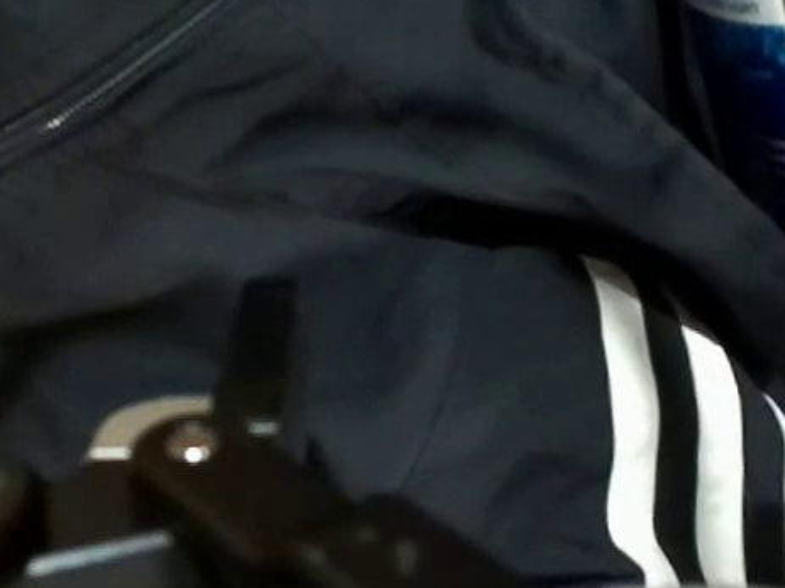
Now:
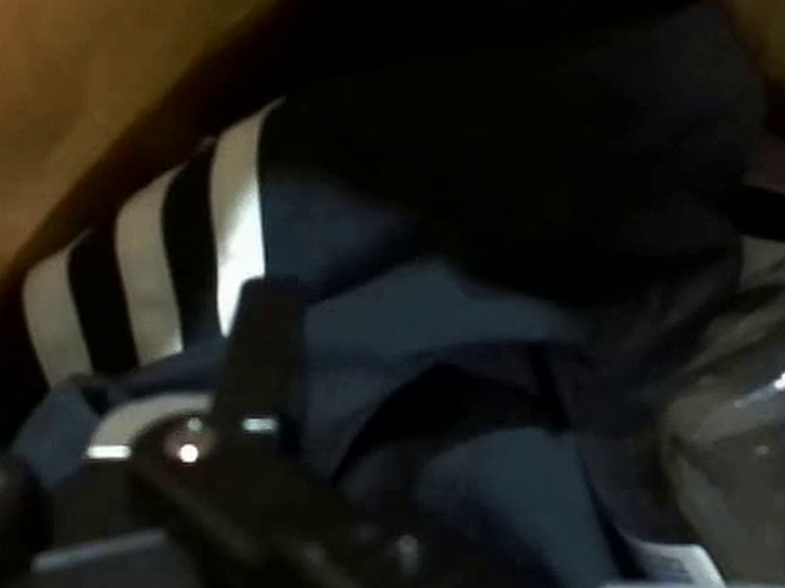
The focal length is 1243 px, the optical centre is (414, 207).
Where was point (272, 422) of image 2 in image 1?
on the gripper
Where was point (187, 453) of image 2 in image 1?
on the gripper
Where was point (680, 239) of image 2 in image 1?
out of view
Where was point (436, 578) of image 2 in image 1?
on the gripper
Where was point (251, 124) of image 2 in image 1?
out of view
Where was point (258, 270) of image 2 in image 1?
out of view
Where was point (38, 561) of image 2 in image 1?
on the gripper
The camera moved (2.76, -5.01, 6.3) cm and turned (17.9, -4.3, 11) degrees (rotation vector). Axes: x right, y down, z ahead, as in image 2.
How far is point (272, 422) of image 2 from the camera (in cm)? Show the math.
Same point in image 1: it moves with the camera, so can't triangulate
Estimated depth ~ 12.4 cm
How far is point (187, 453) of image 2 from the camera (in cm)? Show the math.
Same point in image 1: it moves with the camera, so can't triangulate
Estimated depth ~ 11.4 cm
